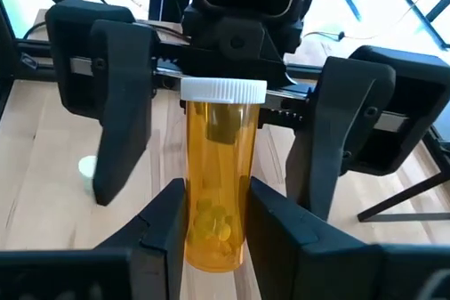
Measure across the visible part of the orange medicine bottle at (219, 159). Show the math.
Actual size: about 6.3 cm
Edges: (212, 272), (224, 80)
Size in pixels = sqrt((224 - 212)^2 + (272 - 80)^2) = 192 px
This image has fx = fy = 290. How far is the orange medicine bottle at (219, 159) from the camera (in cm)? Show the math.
Depth = focal length * actual size / size in pixels = 290 * 6.3 / 192 = 9.5 cm
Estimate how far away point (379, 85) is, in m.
0.120
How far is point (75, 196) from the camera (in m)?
0.365
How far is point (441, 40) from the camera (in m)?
2.457
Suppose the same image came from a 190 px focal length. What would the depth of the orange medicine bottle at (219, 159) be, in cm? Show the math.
Depth = focal length * actual size / size in pixels = 190 * 6.3 / 192 = 6.2 cm
